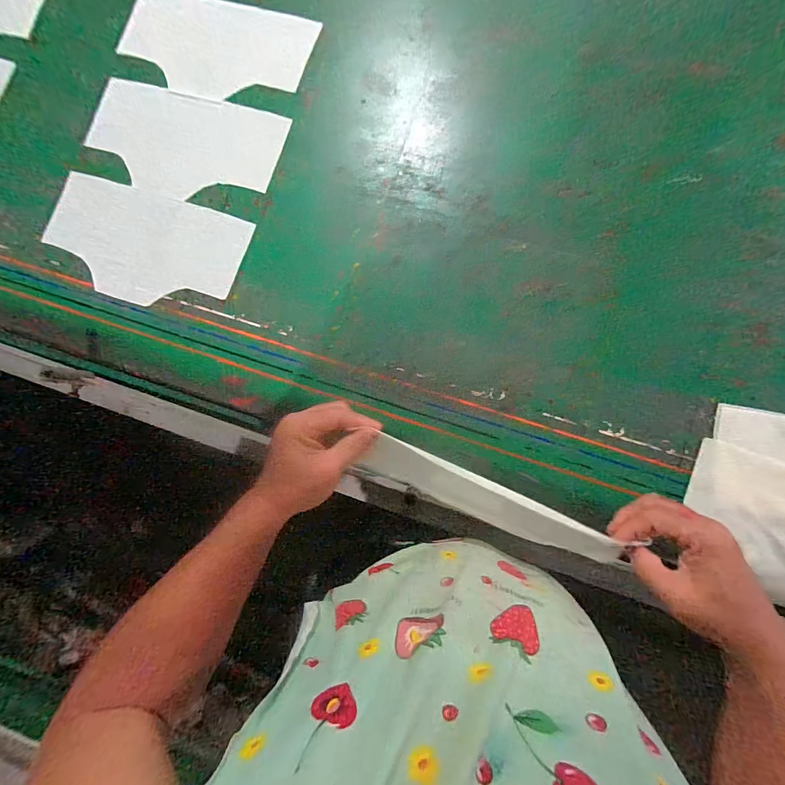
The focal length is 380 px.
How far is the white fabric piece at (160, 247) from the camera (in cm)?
57.6
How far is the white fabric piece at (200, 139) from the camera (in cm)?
59.3
